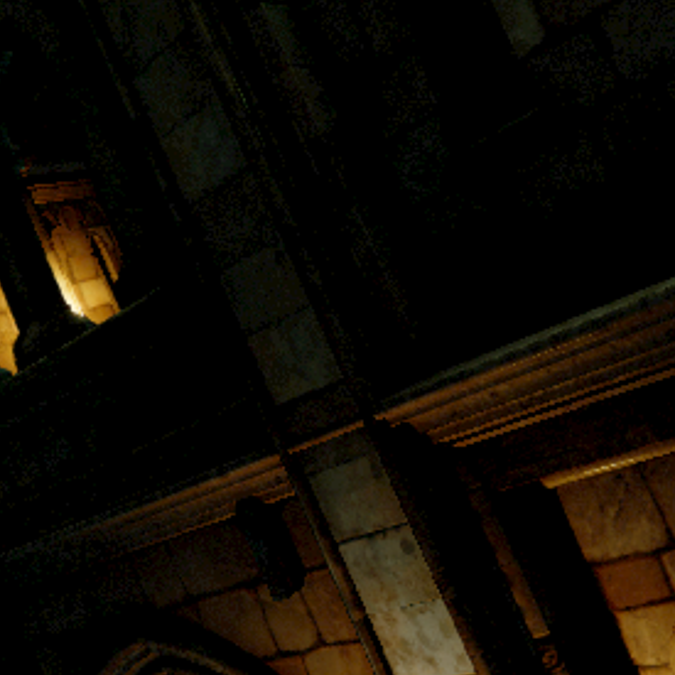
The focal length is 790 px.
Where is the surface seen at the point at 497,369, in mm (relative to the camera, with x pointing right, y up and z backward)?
(595, -107, -2854)

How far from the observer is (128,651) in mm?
4881

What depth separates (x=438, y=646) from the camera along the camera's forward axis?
3396 millimetres

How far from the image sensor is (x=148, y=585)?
474cm

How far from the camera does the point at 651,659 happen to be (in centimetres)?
330

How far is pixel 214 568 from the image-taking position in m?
4.39

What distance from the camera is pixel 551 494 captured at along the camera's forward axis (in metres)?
3.38

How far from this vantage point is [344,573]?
141 inches

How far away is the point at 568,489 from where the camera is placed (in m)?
3.32

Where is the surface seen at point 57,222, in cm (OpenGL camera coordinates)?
(-475, 211, -1438)

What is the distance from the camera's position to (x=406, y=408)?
3155mm

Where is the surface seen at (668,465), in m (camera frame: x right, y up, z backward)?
(1.31, -0.49, -3.02)
